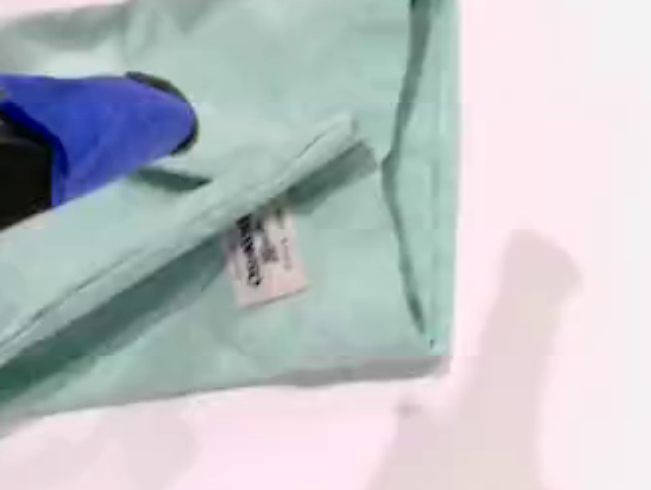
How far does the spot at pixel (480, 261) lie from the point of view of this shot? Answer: About 15.9 cm.
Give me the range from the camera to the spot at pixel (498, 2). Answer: About 15.9 cm.
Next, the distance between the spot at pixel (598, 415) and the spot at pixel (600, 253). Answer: About 2.9 cm.
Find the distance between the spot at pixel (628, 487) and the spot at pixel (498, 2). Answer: About 9.4 cm.
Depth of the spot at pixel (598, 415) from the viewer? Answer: About 14.8 cm.
